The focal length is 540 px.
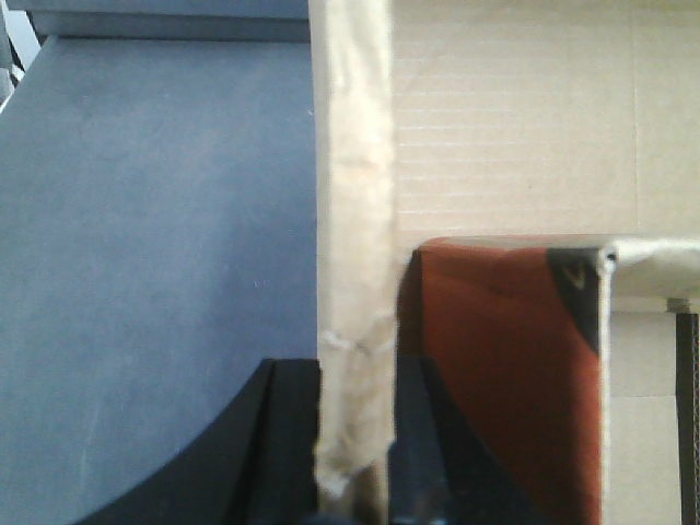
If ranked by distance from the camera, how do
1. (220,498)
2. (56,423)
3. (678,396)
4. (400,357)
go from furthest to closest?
(56,423) → (678,396) → (400,357) → (220,498)

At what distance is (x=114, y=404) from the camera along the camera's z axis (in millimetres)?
483

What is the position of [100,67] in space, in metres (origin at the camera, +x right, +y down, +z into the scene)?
(-0.327, -0.236, 0.748)

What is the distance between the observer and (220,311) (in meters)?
0.544

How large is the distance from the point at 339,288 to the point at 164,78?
73.5cm

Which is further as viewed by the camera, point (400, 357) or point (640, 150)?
point (640, 150)

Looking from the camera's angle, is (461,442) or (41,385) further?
(41,385)

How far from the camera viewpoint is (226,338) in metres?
0.529

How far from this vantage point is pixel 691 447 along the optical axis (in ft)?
0.843

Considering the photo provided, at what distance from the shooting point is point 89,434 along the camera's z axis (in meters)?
0.466

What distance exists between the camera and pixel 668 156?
11.21 inches

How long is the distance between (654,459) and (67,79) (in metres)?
0.771

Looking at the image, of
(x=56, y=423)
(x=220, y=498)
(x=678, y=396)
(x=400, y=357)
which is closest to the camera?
(x=220, y=498)

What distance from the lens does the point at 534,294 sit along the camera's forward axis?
0.374 ft

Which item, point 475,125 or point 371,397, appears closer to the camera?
point 371,397

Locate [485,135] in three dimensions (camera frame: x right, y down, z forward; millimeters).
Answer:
(74, -52, 271)

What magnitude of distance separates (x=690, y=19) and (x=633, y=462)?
0.750 ft

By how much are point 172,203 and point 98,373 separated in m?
0.208

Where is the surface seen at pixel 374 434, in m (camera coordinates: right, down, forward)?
(0.005, 0.029, 0.080)

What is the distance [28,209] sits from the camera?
60.4 cm

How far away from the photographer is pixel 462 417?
86mm

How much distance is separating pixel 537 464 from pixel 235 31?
2.512 ft

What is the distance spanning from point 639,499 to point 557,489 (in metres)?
0.191
